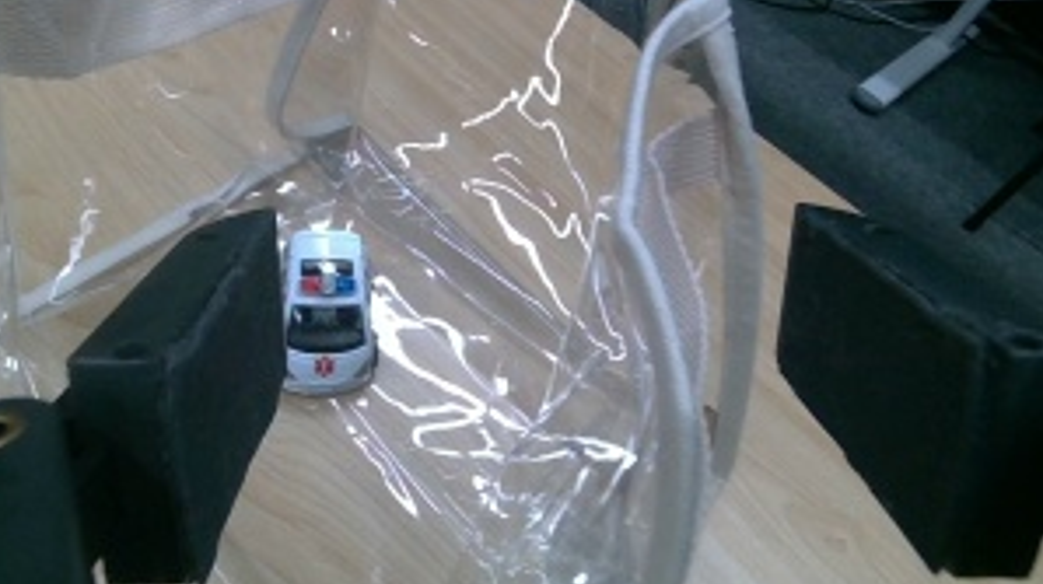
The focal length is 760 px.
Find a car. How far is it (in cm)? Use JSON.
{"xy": [327, 267], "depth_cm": 29.7}
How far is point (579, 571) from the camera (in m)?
0.281
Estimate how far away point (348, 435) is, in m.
0.299
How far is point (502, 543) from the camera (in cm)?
28.3
